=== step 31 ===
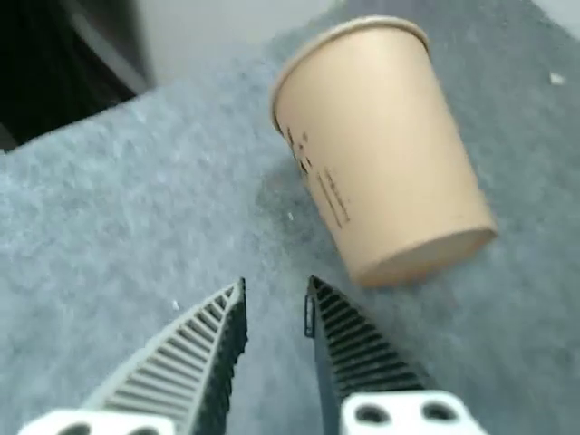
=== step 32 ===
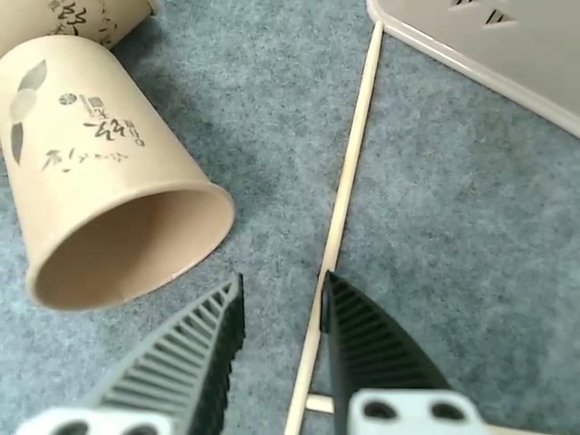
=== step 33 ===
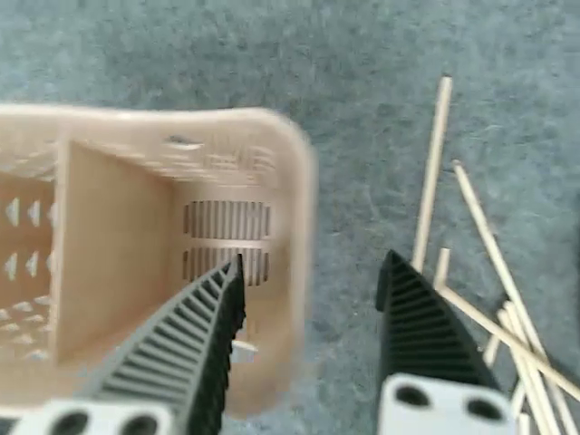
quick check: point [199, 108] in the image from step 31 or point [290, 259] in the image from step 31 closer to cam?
point [290, 259] in the image from step 31
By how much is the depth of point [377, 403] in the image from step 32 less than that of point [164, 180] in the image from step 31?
10.6 centimetres
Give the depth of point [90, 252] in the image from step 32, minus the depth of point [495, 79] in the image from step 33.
-7.4 centimetres
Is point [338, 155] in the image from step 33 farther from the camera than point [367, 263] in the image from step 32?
yes
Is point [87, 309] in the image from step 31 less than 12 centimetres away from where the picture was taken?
no
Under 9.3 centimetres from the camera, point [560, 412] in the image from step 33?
no
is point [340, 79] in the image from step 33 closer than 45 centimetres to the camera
yes
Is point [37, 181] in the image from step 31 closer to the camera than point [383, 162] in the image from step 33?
yes
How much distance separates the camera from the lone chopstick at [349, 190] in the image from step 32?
~15.5 centimetres
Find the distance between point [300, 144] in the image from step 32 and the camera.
~16.1 centimetres
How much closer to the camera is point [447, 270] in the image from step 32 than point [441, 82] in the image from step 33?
6.7 centimetres
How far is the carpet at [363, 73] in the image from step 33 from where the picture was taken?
~22.1 centimetres
